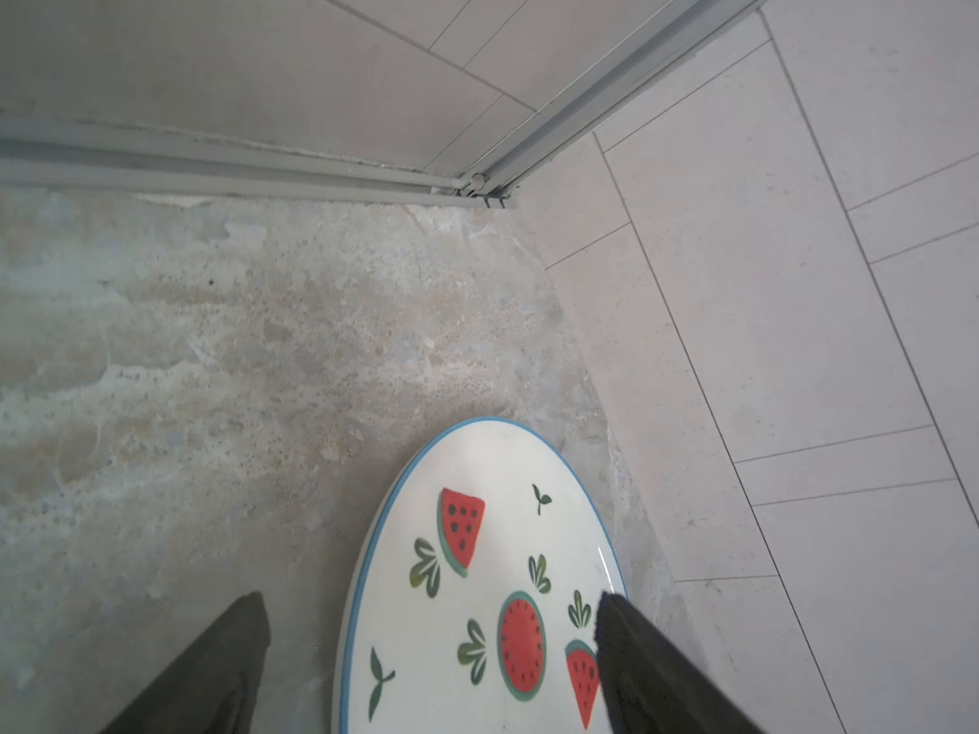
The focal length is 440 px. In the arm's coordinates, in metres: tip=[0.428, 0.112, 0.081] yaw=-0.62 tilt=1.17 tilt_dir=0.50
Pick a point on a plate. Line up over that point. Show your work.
Plate: pixel (488, 562)
Going straight down, the gripper lands at: (261, 628)
Error right in the picture ~ 0.100 m
Error up in the picture ~ 0.025 m
Picture right, in the arm's axes = (cos(yaw), sin(yaw)) = (cos(-0.62), sin(-0.62)) = (0.814, -0.581)
Picture up, in the arm's axes = (-sin(yaw), cos(yaw)) = (0.581, 0.814)
Move = error right * picture right + error up * picture up = 0.100 * (0.814, -0.581) + 0.025 * (0.581, 0.814) = (0.096, -0.038) m
New position = tip + move = (0.428, 0.112) + (0.096, -0.038) = (0.524, 0.074) m
Distance to move = sqrt(0.096**2 + (-0.038)**2) = 0.103 m
Already lined up (within 0.02 m)? 0.103 >= 0.02, so no
